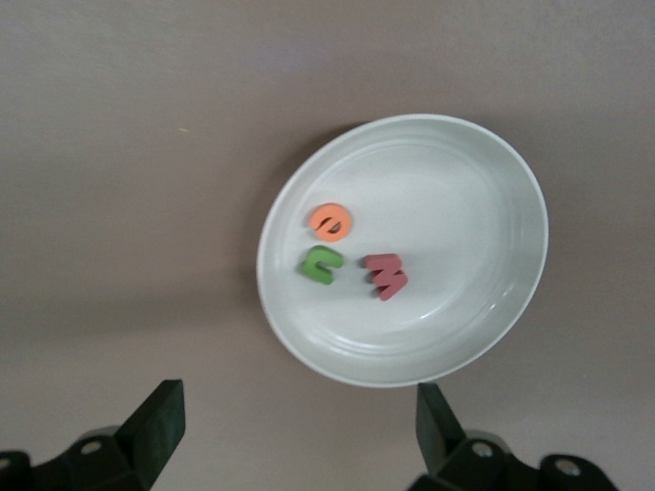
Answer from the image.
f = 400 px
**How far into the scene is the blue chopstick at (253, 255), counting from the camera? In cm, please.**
I can't spot any blue chopstick.

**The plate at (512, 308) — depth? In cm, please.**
I'd say 29.2 cm.

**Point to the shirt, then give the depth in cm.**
I can't spot any shirt.

